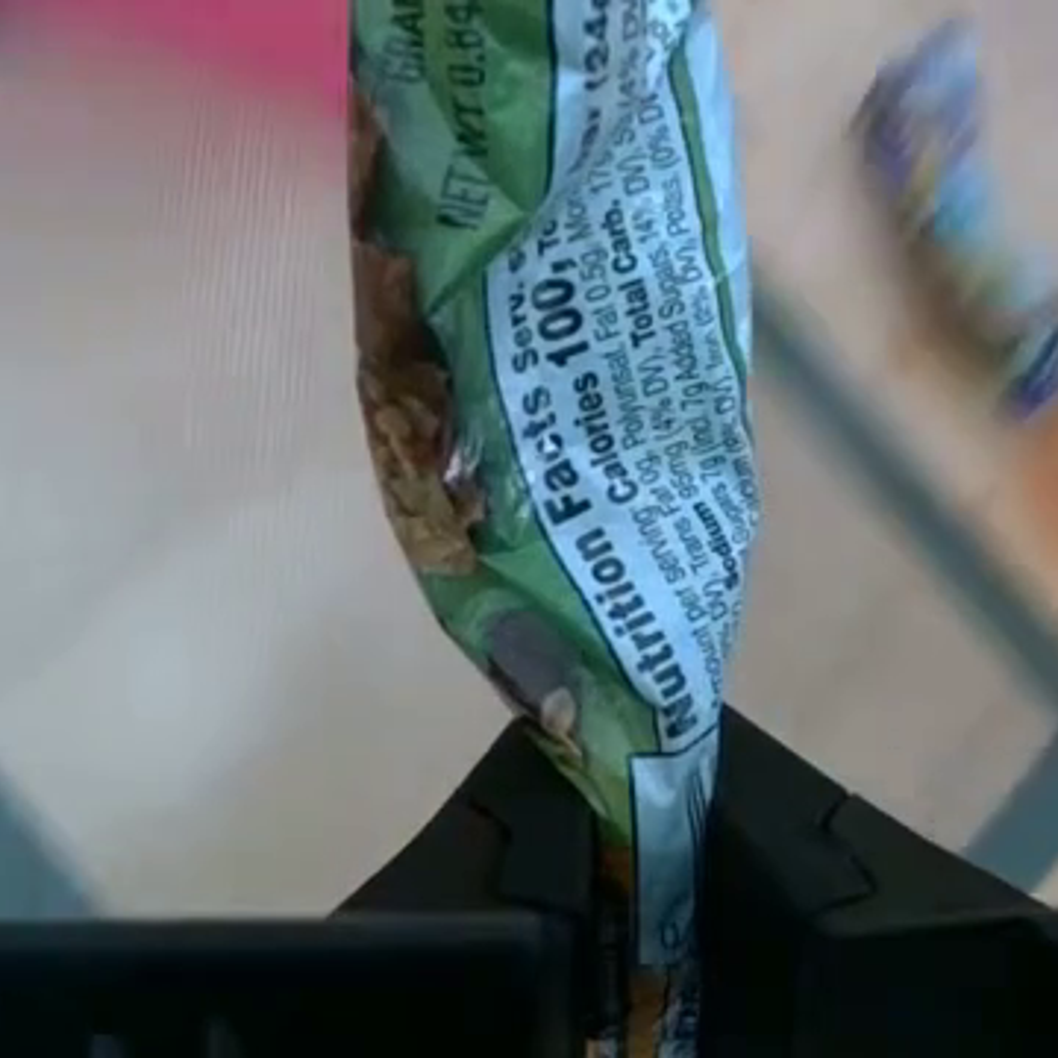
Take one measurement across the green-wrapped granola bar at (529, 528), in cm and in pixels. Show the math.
Physical span: about 2.9 cm
Opposite edges: (399, 535), (757, 516)
Span in the image = sqrt((757 - 399)^2 + (535 - 516)^2) = 359 px
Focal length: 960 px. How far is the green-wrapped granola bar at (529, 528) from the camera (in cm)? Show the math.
Distance = focal length * physical span / span in the image = 960 * 2.9 / 359 = 7.8 cm
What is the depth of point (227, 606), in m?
0.25
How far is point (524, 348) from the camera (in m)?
0.07
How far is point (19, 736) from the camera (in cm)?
23.2
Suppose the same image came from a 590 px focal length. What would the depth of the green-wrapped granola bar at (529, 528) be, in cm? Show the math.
Distance = focal length * physical span / span in the image = 590 * 2.9 / 359 = 4.8 cm
